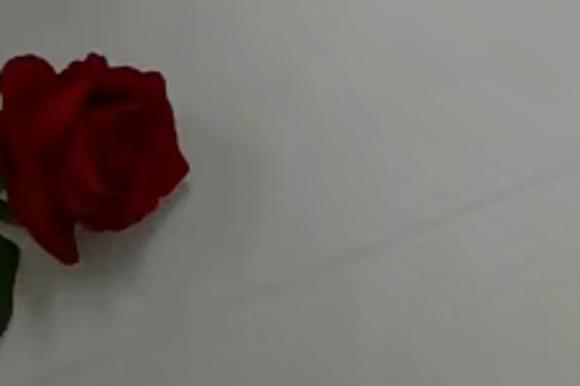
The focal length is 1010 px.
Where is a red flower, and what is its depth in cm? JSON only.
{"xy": [93, 141], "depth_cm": 40.0}
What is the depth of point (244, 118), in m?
0.459
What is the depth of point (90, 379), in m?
0.409
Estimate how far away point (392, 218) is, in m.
0.416
